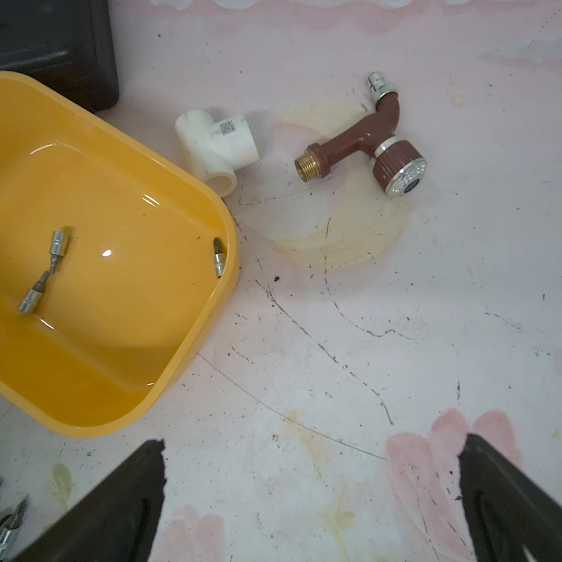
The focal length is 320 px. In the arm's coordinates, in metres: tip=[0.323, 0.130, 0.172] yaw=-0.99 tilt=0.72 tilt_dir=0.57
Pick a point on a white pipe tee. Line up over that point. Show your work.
White pipe tee: at (216, 140)
Spot straight below the gripper: (308, 398)
Gap right in the picture ≈ -0.075 m
Gap up in the picture ≈ 0.182 m
Picture right, in the arm's axes = (cos(yaw), sin(yaw)) = (cos(-0.99), sin(-0.99)) = (0.549, -0.836)
Picture up, in the arm's axes = (-sin(yaw), cos(yaw)) = (0.836, 0.549)
Move = gap right * picture right + gap up * picture up = -0.075 * (0.549, -0.836) + 0.182 * (0.836, 0.549) = (0.111, 0.163) m
Target = tip + move = (0.323, 0.130) + (0.111, 0.163) = (0.434, 0.293) m
Distance to move = sqrt(0.111^2 + 0.163^2) = 0.197 m
Lined up before the move (within 0.02 m)? 0.197 >= 0.02, so no
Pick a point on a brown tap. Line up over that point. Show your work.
Brown tap: at (364, 140)
Spot straight below the gripper: (308, 398)
Gap right in the picture ≈ 0.045 m
Gap up in the picture ≈ 0.194 m
Picture right, in the arm's axes = (cos(yaw), sin(yaw)) = (cos(-0.99), sin(-0.99)) = (0.549, -0.836)
Picture up, in the arm's axes = (-sin(yaw), cos(yaw)) = (0.836, 0.549)
Move = gap right * picture right + gap up * picture up = 0.045 * (0.549, -0.836) + 0.194 * (0.836, 0.549) = (0.187, 0.069) m
Target = tip + move = (0.323, 0.130) + (0.187, 0.069) = (0.510, 0.199) m
Distance to move = sqrt(0.187^2 + 0.069^2) = 0.199 m
Lined up before the move (within 0.02 m)? 0.199 >= 0.02, so no
